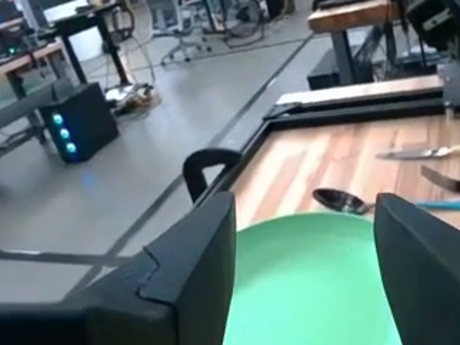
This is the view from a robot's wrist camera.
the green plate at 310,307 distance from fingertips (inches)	14
